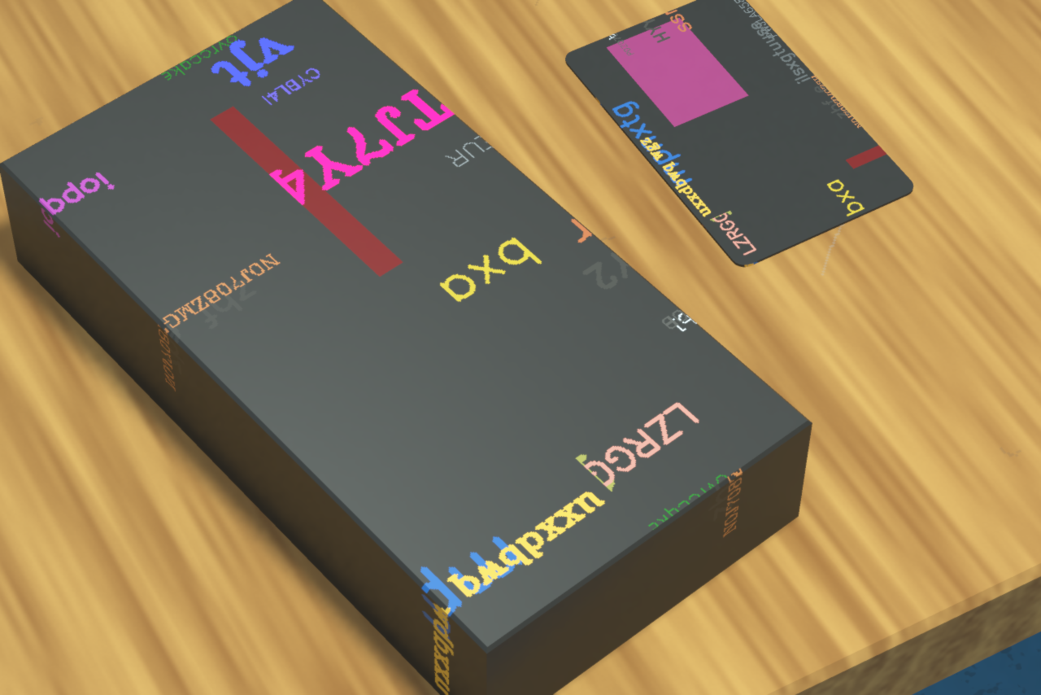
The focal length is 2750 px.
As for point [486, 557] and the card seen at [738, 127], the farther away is the card seen at [738, 127].
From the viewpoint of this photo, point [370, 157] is 65.1 centimeters away.
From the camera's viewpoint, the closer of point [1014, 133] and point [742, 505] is point [742, 505].
